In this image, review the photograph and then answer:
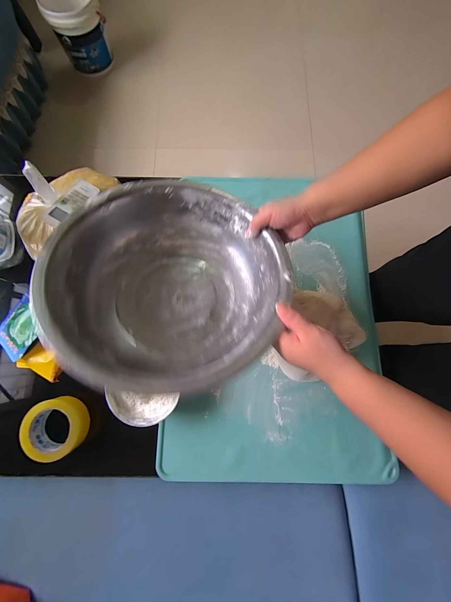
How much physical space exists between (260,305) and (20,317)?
1.710 ft

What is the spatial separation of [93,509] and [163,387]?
19.10 inches

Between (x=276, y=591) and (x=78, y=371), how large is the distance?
664 millimetres

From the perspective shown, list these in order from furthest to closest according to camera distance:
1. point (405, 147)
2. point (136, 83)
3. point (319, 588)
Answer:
point (136, 83)
point (319, 588)
point (405, 147)

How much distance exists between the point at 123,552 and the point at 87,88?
2017 mm

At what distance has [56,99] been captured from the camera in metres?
1.323

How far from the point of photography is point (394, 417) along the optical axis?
24.2 cm

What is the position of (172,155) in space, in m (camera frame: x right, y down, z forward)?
(-0.283, -0.780, 1.271)

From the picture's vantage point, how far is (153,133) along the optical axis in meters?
1.582

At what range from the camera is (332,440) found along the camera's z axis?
19.63 inches

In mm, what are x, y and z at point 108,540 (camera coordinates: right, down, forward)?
(-244, 497, 492)

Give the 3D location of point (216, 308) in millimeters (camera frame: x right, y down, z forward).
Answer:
(-15, 13, 421)

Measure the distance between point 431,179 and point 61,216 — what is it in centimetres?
66.2

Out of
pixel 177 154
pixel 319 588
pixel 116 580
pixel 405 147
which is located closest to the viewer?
pixel 405 147

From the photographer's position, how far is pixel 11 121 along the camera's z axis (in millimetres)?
1126

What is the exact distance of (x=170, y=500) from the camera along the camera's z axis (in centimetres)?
53.4

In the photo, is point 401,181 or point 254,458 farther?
point 254,458

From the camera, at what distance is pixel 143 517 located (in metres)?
0.515

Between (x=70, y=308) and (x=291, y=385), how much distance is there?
17.32 inches

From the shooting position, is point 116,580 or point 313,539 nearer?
point 116,580

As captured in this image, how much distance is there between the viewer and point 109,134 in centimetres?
149.6

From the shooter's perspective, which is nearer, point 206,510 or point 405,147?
point 405,147

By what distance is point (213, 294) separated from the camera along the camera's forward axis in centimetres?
43.0
